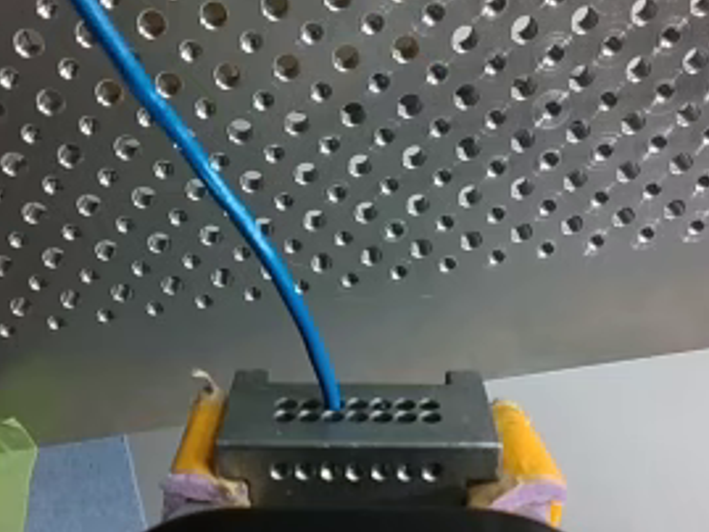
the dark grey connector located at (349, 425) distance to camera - 10.5 centimetres
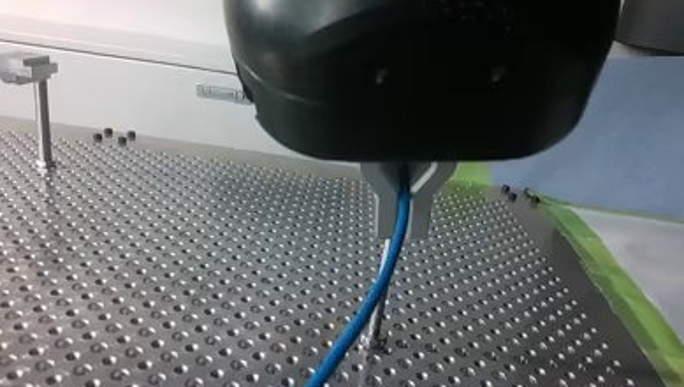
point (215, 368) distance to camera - 30.7 centimetres
